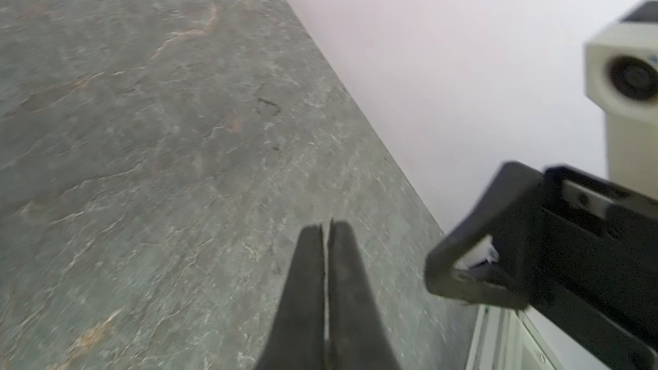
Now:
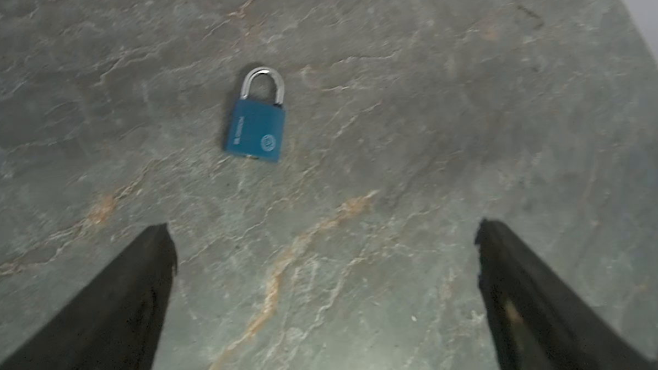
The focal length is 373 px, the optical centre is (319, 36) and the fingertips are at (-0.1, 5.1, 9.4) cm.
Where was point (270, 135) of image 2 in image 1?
out of view
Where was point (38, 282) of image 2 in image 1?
out of view
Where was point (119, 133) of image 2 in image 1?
out of view
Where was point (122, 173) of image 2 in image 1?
out of view
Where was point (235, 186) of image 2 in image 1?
out of view
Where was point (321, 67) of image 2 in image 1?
[48, 199]
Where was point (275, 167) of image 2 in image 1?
out of view
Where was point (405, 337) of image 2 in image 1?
out of view
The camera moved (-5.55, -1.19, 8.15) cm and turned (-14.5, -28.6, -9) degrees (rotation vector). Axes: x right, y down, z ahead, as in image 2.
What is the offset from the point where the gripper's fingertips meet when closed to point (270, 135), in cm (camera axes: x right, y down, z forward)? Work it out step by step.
Same point in image 1: out of view, so can't triangulate
Depth by eye ≈ 25.7 cm
Right of the camera ≈ -3.4 cm
Down from the camera ≈ 6.4 cm
From the fingertips = (right, down, depth) - fingertips = (-3.4, 6.4, 25.7) - (-0.1, 5.1, 9.4) = (-3.3, 1.3, 16.3) cm
Between the fingers? no
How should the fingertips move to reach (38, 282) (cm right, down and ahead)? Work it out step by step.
Same point in image 1: out of view, so can't triangulate
Depth by eye ≈ 19.5 cm
Right of the camera ≈ -14.8 cm
Down from the camera ≈ 12.1 cm
From the fingertips = (right, down, depth) - fingertips = (-14.8, 12.1, 19.5) - (-0.1, 5.1, 9.4) = (-14.7, 7.0, 10.1) cm
Between the fingers? no
